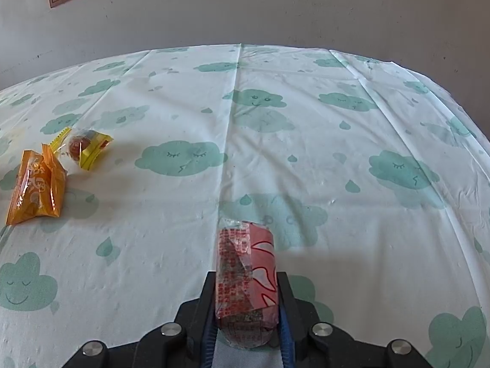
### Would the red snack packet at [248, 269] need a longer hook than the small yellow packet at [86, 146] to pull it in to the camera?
no

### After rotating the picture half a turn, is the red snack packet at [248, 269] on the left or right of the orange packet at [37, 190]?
left

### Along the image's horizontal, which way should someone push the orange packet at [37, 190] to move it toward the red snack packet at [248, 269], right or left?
right

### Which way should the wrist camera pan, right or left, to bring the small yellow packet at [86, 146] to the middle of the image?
left

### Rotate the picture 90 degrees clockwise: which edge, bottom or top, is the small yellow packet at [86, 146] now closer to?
top

